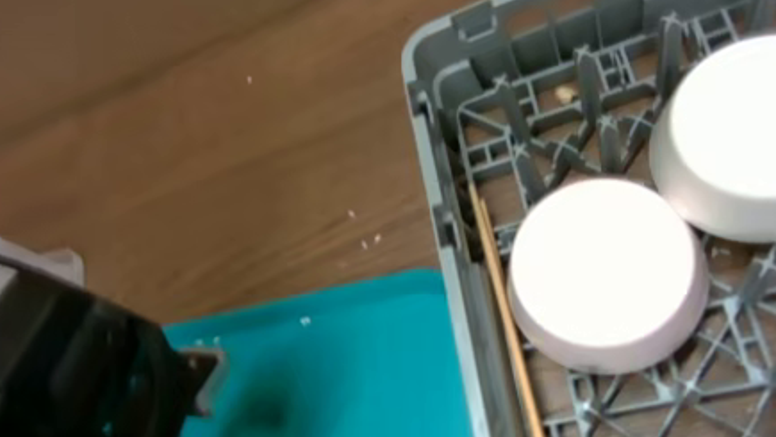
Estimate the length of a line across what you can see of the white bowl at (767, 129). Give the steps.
Real size ≈ 11.2 cm
Edges: (765, 36), (765, 241)
Apparent size = 241 − 36 = 205 px
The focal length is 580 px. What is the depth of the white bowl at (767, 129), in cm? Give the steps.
Depth = focal length × real size ÷ apparent size = 580 × 11.2 ÷ 205 = 31.7 cm
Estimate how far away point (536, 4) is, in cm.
38.6
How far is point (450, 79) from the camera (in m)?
0.434
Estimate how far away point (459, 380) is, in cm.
42.4
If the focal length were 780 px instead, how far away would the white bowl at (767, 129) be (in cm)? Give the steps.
Depth = focal length × real size ÷ apparent size = 780 × 11.2 ÷ 205 = 42.6 cm
